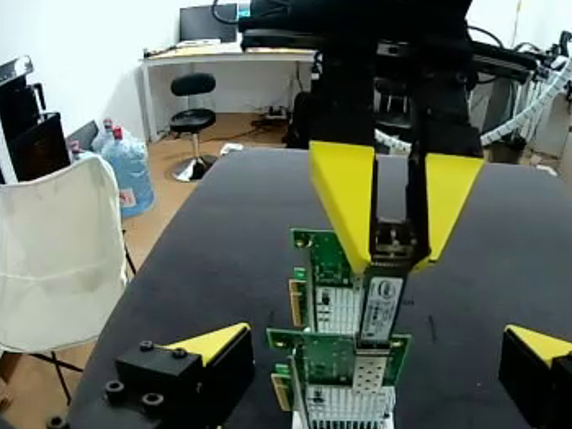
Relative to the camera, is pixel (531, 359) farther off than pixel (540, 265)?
No

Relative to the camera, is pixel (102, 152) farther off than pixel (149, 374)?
Yes

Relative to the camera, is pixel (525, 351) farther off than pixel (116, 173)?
No

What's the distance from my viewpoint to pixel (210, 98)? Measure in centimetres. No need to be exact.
About 312 centimetres

